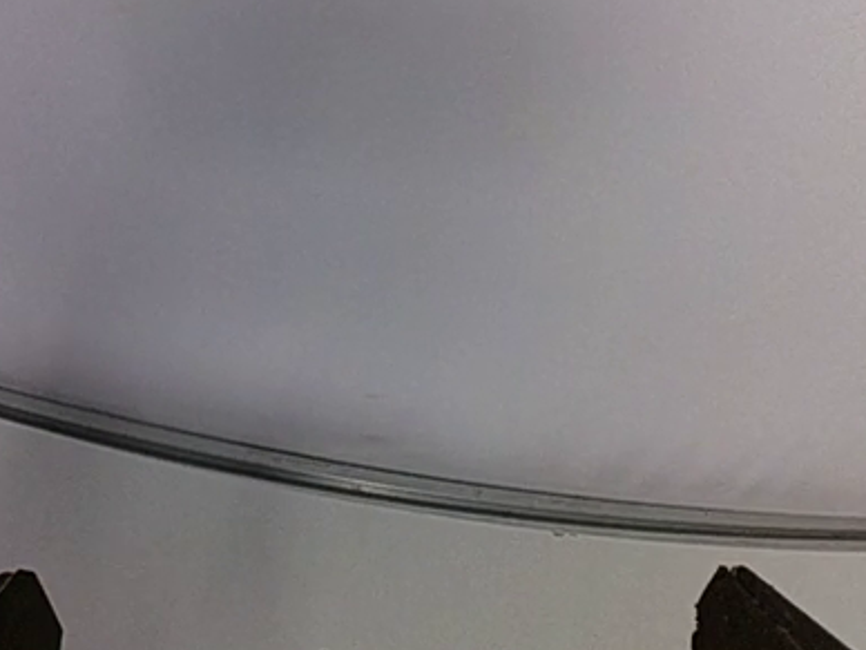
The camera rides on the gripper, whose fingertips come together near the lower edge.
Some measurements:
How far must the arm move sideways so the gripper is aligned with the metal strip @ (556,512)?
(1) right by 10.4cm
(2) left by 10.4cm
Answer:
1
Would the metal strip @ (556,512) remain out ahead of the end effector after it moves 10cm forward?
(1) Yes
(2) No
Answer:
1
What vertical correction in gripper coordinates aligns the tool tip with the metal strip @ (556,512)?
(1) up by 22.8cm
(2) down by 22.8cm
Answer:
2
